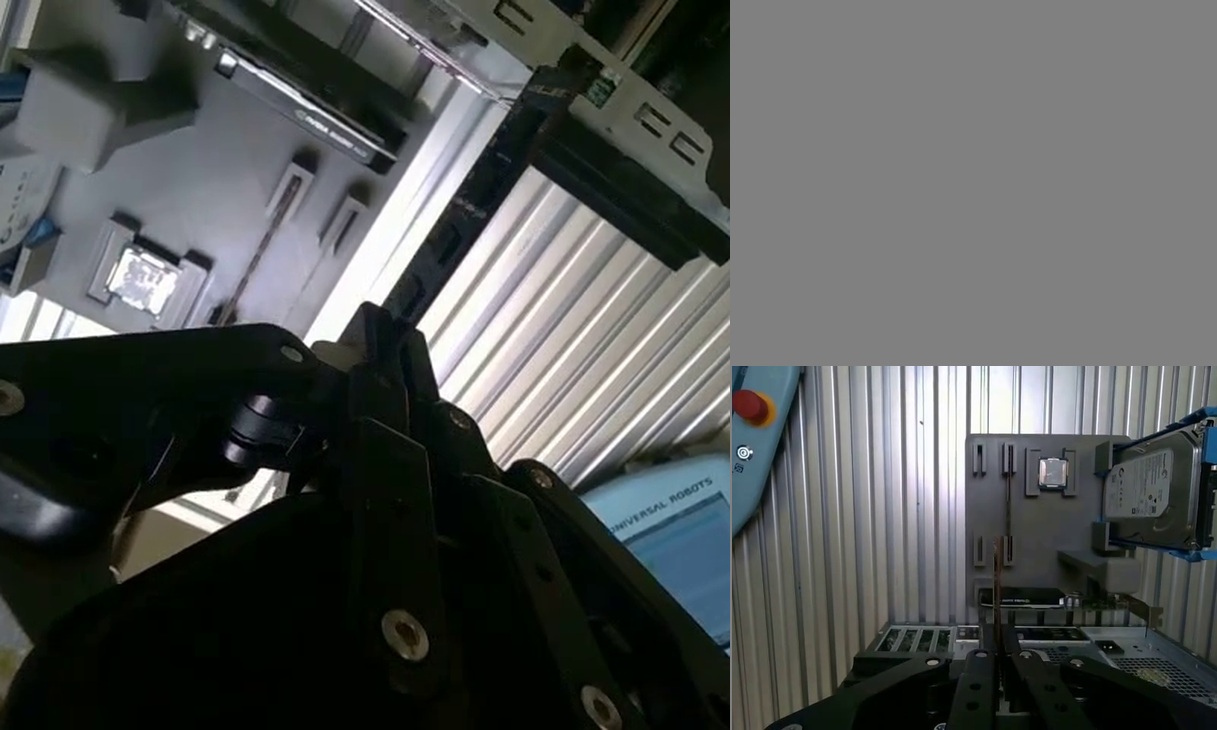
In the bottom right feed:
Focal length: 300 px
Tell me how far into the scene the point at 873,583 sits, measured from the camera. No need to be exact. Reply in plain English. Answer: Estimated at 38 cm.
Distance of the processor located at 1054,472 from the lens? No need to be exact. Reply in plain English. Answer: Roughly 36 cm.
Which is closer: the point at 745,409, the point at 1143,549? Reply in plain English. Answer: The point at 745,409 is nearer the lens.
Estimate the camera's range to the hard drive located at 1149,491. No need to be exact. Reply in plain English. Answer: It's about 28 cm away.
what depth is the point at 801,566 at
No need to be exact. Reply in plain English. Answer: I'd estimate 38 cm.
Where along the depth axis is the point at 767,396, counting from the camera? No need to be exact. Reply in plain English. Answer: Depth: 32 cm.
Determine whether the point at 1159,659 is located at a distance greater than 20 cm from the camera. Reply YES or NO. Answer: YES
